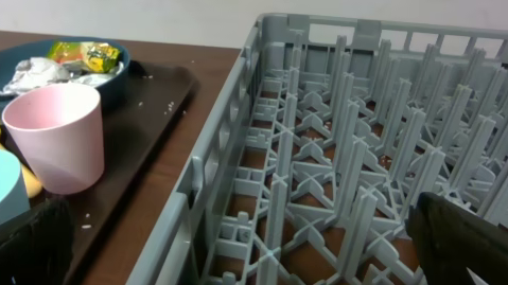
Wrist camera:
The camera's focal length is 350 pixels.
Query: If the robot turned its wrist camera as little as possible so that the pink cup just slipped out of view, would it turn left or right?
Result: Right.
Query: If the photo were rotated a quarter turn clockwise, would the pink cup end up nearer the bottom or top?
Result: Top.
